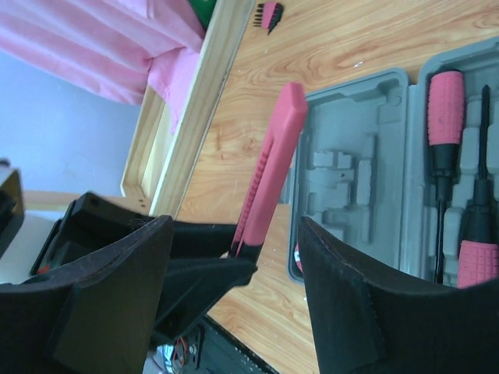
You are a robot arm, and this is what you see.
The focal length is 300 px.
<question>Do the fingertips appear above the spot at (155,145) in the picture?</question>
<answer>No.</answer>
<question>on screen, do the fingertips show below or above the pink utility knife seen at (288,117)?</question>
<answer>In the picture, the fingertips are below the pink utility knife seen at (288,117).</answer>
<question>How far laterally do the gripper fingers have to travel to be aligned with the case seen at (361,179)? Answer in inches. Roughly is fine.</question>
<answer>Something like 4 in to the right.</answer>
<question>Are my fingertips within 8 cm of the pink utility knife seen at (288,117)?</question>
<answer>yes</answer>
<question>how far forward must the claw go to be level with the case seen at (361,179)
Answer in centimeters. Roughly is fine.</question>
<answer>The case seen at (361,179): 10 cm.</answer>
